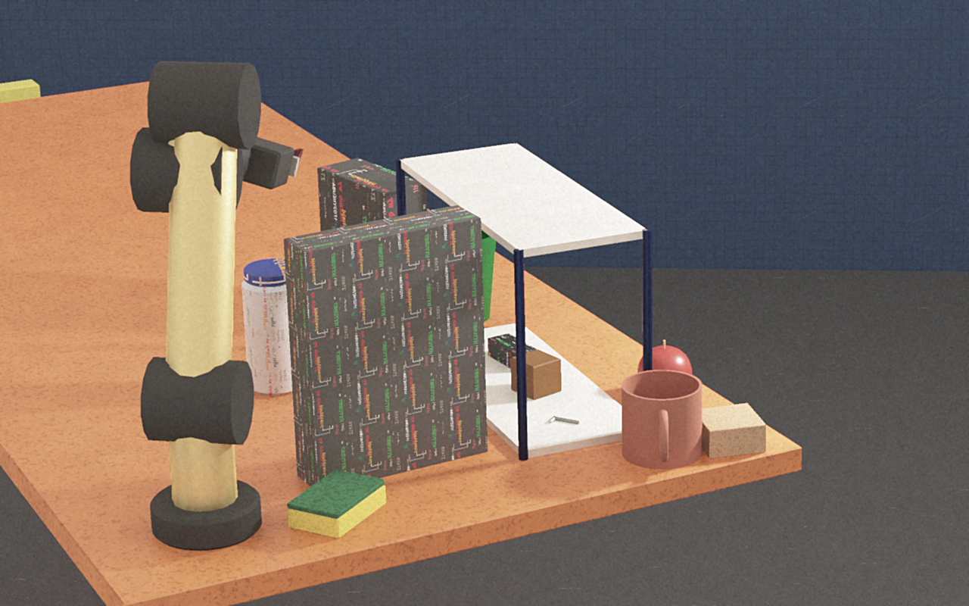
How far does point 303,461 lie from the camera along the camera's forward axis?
8.728 ft

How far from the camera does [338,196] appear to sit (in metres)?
3.10

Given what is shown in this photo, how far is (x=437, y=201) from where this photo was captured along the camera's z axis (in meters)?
6.08

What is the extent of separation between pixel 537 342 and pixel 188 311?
65.4cm

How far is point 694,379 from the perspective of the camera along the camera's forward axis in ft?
8.88

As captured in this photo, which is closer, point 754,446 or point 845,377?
point 754,446

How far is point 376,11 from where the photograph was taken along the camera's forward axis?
19.468 feet

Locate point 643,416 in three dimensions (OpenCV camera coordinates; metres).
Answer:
(0.173, 0.123, 2.662)

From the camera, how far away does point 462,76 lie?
5.97m

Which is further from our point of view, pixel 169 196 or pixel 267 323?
pixel 267 323

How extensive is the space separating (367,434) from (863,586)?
1.99m

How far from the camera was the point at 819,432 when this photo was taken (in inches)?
200.50

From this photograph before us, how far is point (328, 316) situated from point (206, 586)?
0.32 m

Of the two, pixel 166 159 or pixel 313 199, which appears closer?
pixel 166 159

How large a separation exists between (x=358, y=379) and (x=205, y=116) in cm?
34.7

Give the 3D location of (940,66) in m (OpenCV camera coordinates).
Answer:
(1.087, -0.564, 5.830)

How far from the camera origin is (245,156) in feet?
8.54
